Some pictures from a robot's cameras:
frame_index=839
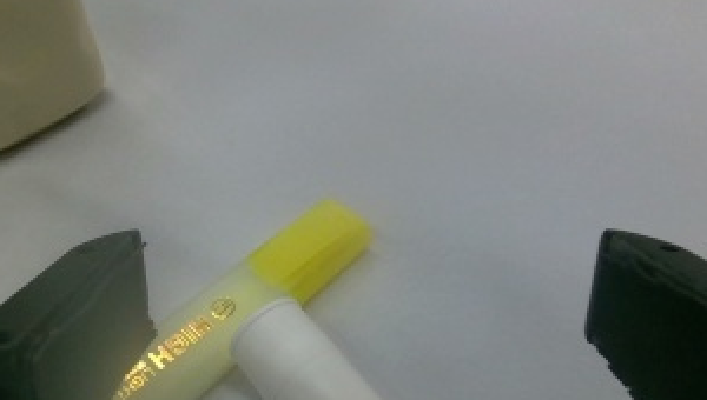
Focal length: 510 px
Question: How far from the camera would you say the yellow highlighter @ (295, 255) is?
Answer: 16.6 cm

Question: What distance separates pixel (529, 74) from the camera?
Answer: 26.8 cm

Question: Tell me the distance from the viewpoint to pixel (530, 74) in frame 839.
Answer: 26.8 cm

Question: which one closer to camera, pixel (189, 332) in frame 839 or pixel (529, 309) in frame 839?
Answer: pixel (189, 332) in frame 839

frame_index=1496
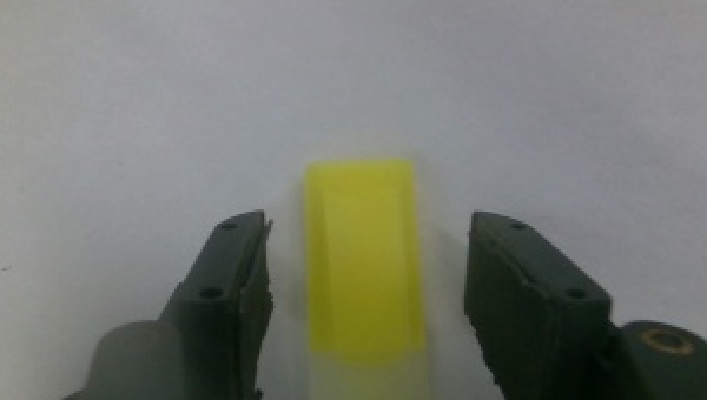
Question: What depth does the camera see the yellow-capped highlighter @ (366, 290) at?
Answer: 10.8 cm

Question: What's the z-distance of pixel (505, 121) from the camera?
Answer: 12.4 cm

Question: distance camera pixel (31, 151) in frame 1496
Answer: 11.8 cm

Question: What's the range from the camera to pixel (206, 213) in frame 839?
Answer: 19.6 cm

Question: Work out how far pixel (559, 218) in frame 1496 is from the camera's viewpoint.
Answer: 12.1 cm

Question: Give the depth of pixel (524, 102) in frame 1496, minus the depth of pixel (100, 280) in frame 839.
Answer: 5.2 cm

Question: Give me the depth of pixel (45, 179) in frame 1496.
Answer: 11.7 cm

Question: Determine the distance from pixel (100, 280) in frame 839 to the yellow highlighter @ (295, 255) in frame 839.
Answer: 9.5 cm

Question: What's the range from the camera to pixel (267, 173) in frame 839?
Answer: 21.3 cm

